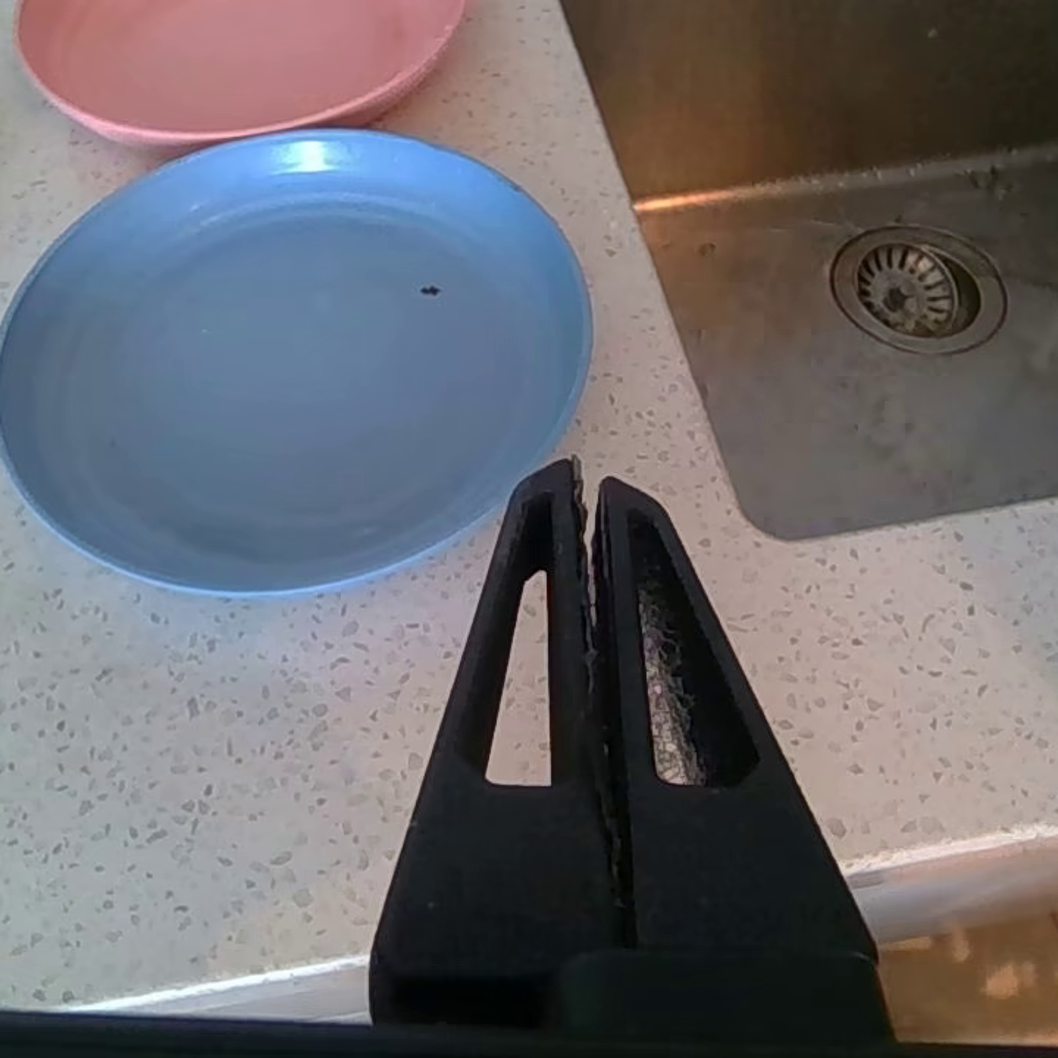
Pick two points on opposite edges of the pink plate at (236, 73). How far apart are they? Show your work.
Actual size ≈ 16.4 cm
Opposite edges: (31, 73), (426, 73)
Size in the image = 426 - 31 = 395 px
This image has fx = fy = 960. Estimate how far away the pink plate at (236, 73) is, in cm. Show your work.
Depth = focal length * actual size / size in the image = 960 * 16.4 / 395 = 39.9 cm
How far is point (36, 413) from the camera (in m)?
0.317
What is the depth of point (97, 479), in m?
0.313
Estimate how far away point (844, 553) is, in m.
0.304
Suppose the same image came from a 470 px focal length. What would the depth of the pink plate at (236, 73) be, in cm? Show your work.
Depth = focal length * actual size / size in the image = 470 * 16.4 / 395 = 19.5 cm
